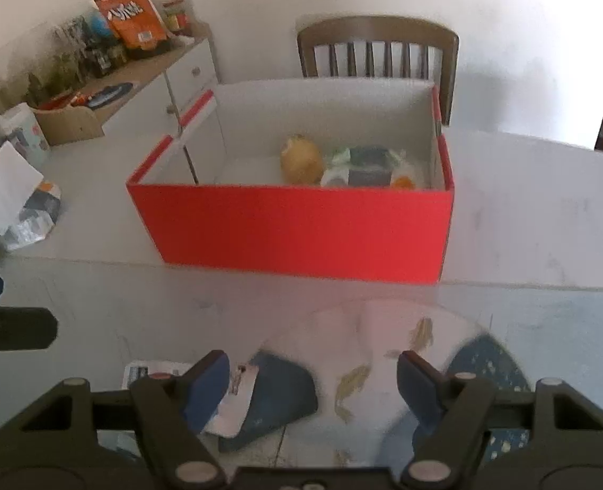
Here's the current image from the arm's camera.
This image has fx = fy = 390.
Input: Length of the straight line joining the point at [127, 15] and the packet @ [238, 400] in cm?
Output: Straight line: 104.6cm.
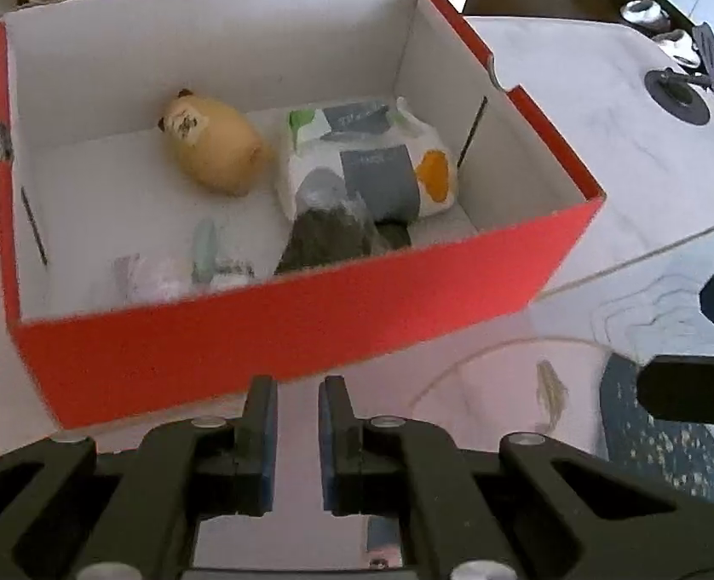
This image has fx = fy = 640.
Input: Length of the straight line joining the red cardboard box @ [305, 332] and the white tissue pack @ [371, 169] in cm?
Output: Straight line: 13.1cm.
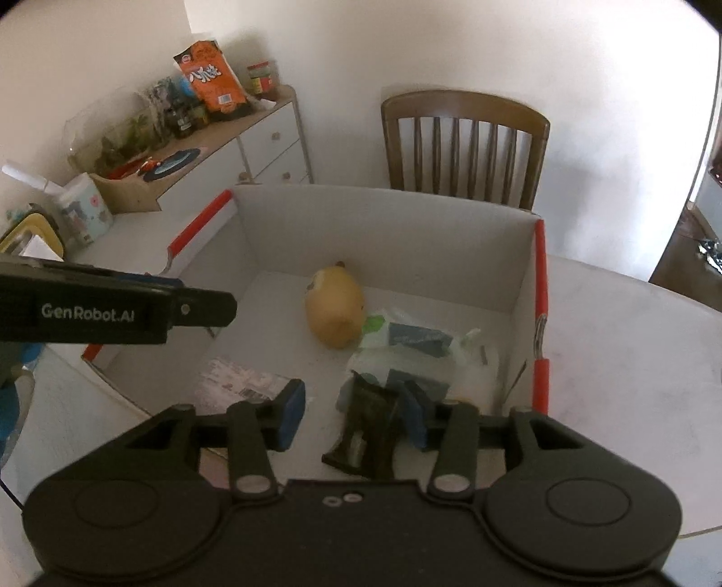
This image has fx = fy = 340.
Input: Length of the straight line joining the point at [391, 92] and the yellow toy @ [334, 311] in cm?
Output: Straight line: 82.3cm.
